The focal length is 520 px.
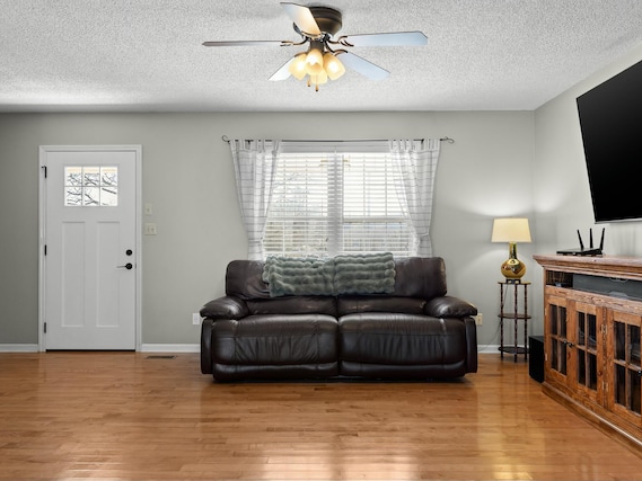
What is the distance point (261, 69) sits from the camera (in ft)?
13.0

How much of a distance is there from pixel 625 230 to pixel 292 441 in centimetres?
272

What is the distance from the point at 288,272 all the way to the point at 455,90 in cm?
215

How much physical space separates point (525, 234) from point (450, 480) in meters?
2.90

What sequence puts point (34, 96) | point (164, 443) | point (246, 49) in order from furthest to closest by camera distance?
1. point (34, 96)
2. point (246, 49)
3. point (164, 443)

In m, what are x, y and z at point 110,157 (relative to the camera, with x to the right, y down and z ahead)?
(-2.11, -0.84, 5.25)

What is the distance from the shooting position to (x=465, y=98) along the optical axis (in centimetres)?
478

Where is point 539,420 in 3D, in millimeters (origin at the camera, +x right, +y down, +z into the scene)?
(1334, 1100, 3199)

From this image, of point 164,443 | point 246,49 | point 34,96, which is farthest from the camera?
point 34,96

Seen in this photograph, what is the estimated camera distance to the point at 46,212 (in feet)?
17.2

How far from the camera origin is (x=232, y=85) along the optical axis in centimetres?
434

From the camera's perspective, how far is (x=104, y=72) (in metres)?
4.02

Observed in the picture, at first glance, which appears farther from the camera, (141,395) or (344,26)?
(141,395)

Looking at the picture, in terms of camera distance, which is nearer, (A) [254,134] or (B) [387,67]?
(B) [387,67]

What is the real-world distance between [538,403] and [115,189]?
4.23 metres

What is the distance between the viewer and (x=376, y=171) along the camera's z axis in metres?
5.22

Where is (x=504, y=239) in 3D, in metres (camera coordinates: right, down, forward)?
(1.66, -0.01, 4.74)

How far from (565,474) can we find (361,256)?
265 cm

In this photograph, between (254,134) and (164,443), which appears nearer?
(164,443)

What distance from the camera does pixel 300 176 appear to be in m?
5.20

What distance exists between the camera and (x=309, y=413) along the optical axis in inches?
131

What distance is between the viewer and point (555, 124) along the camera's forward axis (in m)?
4.73

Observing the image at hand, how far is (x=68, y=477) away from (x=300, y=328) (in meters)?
1.94
